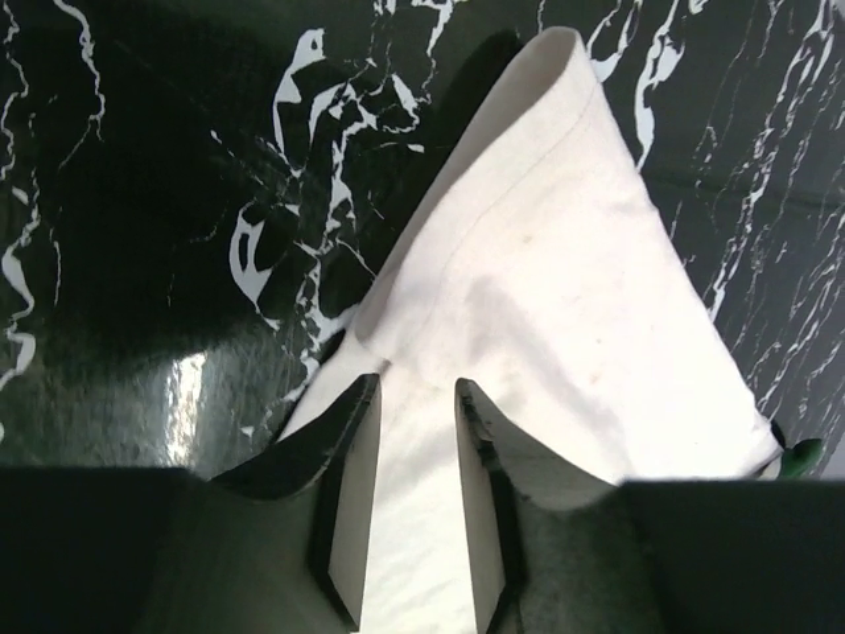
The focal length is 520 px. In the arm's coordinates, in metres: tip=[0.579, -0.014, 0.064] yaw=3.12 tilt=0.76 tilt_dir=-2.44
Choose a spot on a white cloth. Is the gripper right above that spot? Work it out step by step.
White cloth: at (532, 280)
Spot straight below the gripper: (356, 344)
Gap right in the image ≈ 0.079 m
Gap up in the image ≈ 0.011 m
Image right, in the arm's axes = (cos(yaw), sin(yaw)) = (cos(3.12), sin(3.12)) = (-1.000, 0.022)
Image up, in the arm's axes = (-sin(yaw), cos(yaw)) = (-0.022, -1.000)
Move = gap right × image right + gap up × image up = 0.079 × (-1.000, 0.022) + 0.011 × (-0.022, -1.000) = (-0.079, -0.009) m
New position = tip + move = (0.579, -0.014) + (-0.079, -0.009) = (0.500, -0.023) m
Distance to move = √((-0.079)² + (-0.009)²) = 0.080 m
Lined up (within 0.02 m)? 0.080 ≥ 0.02, so no
